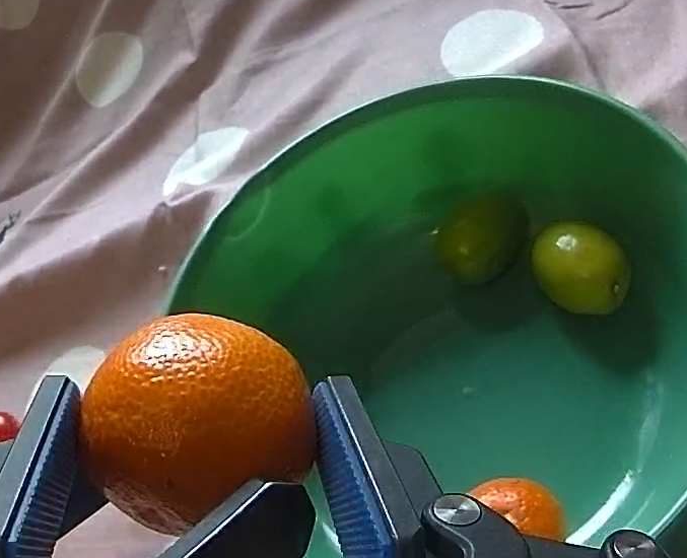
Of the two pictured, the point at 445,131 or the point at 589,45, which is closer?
the point at 445,131

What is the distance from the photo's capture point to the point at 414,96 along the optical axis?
25.3cm

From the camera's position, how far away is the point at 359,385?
27.3 centimetres

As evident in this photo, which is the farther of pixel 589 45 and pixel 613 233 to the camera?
pixel 589 45

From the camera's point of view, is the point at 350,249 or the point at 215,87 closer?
the point at 350,249

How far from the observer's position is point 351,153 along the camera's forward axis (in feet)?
0.88

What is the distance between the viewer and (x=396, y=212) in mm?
294

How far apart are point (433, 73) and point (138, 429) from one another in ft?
1.05

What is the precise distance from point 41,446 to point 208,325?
0.04 meters

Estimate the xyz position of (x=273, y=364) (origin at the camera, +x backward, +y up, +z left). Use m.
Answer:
(-0.111, -0.015, 0.012)

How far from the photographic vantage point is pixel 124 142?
43.8 cm

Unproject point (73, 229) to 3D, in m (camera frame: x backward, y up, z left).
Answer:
(-0.401, 0.033, 0.184)

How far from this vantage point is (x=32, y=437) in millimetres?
90

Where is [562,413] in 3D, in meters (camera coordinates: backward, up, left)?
(-0.234, -0.053, -0.088)

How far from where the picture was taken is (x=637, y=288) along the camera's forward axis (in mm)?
237

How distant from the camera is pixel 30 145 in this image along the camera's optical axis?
0.49 meters

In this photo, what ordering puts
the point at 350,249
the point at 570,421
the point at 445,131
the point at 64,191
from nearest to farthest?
the point at 570,421 → the point at 445,131 → the point at 350,249 → the point at 64,191

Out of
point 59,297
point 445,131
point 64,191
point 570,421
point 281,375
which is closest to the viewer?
point 281,375

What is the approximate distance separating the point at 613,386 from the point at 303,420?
0.17 m

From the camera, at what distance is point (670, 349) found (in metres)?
0.22

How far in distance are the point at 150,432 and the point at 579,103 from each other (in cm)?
19.5

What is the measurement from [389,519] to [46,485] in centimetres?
5.2

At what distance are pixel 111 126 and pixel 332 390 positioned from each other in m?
0.43
